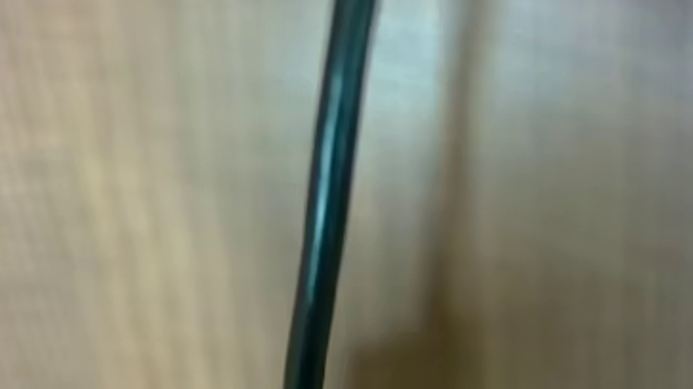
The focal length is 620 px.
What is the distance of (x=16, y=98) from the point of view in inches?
4.91

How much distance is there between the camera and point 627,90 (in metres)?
0.089

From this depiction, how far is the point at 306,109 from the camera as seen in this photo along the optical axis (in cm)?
10.5

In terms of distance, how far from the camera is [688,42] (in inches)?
3.38

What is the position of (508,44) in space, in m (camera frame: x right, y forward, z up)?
(0.023, 0.093, 0.021)

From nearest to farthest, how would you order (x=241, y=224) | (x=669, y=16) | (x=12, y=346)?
(x=669, y=16) < (x=241, y=224) < (x=12, y=346)

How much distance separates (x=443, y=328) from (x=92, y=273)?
7.5 cm

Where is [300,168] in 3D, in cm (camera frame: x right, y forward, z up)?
(-0.8, 10.8, 0.4)

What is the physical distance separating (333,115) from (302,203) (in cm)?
1.8

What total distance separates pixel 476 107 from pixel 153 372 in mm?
88

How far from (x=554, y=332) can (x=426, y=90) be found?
44 mm

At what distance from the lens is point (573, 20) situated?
8.9 centimetres

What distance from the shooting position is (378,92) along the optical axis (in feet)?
0.330

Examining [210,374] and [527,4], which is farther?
[210,374]

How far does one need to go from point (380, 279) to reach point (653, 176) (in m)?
0.045

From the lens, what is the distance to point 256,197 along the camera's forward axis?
0.112 m

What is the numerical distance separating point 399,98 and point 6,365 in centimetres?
11.9

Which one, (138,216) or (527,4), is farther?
(138,216)

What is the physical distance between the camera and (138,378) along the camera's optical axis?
0.133 metres

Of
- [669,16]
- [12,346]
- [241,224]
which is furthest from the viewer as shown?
[12,346]

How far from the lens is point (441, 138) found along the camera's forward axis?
0.325 feet

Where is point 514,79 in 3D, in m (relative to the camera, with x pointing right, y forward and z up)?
(0.024, 0.094, 0.017)

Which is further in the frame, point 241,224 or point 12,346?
point 12,346
